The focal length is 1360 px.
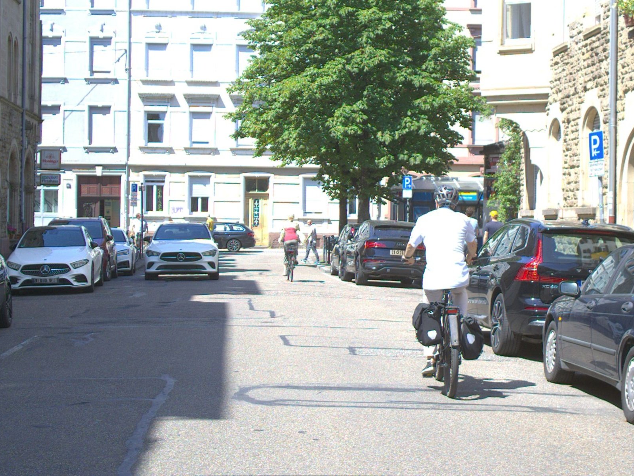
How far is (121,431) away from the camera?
31.3ft

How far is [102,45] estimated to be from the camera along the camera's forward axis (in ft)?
233

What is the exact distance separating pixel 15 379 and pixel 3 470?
4725 mm

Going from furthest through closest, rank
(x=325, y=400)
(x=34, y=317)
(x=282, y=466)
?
1. (x=34, y=317)
2. (x=325, y=400)
3. (x=282, y=466)

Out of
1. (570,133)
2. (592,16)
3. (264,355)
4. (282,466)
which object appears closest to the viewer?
(282,466)

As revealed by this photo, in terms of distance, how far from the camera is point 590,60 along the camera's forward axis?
29274mm

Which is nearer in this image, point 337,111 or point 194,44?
point 337,111

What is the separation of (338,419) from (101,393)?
2.49 meters

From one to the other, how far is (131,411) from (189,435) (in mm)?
1250

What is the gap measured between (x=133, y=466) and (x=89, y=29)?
213ft

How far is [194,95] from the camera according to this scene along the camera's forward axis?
2808 inches

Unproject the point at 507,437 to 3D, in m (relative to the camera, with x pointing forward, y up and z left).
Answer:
(9.84, -1.43, -1.37)

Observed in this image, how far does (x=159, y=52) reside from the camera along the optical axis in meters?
71.3

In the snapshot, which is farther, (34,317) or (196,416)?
(34,317)

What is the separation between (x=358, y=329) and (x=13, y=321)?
15.9ft

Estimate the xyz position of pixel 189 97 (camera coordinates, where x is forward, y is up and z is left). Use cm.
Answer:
(7129, 733, 671)

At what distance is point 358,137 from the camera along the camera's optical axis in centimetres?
4637

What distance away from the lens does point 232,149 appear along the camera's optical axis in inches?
2813

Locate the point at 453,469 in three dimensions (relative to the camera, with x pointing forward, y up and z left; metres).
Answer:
(8.35, -1.41, -0.84)

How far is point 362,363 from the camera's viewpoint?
47.0ft

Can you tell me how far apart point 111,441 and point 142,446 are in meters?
0.31

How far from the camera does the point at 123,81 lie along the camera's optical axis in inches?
2797

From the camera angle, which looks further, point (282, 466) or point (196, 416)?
point (196, 416)
